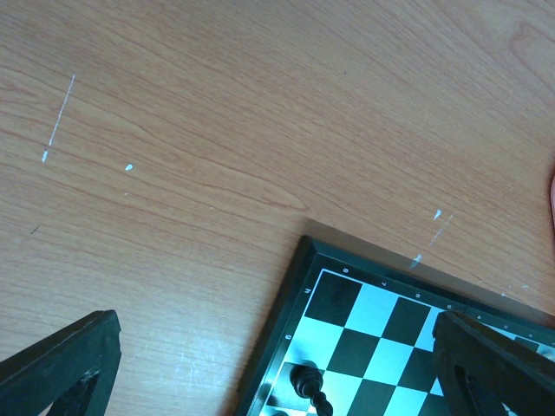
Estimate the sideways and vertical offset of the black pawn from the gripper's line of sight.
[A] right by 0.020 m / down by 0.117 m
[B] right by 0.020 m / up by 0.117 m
A
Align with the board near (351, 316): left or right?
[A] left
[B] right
B
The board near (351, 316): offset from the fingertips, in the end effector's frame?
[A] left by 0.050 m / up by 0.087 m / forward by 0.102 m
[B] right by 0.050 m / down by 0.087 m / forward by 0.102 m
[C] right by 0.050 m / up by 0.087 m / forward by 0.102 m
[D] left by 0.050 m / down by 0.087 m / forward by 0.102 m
B
